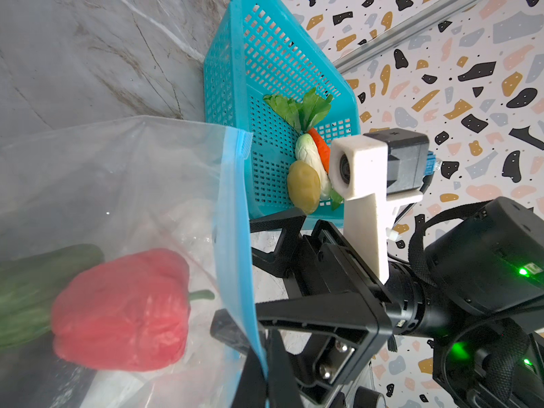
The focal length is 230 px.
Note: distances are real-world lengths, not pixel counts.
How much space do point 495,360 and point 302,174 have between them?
30.3cm

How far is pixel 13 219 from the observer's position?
0.159m

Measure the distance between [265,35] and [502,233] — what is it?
322 millimetres

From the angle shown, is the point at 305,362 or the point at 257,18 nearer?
the point at 305,362

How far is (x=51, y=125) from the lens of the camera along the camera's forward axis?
0.185m

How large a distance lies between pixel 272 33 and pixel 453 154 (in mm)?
496

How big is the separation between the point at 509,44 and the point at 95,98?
72.6cm

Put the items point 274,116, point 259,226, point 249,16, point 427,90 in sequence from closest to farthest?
point 259,226
point 249,16
point 274,116
point 427,90

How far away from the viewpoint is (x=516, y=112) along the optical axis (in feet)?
1.627

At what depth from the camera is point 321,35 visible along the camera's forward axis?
556mm

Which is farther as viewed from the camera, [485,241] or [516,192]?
[516,192]

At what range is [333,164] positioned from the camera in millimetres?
155

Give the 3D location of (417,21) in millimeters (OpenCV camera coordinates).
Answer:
(327, -384, 550)

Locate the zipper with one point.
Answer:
(232, 218)

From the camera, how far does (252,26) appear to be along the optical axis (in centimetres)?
30.1

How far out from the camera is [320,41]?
1.886ft

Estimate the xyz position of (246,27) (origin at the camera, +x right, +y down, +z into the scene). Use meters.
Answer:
(-0.033, -0.208, 0.300)

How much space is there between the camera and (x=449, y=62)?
0.546 m
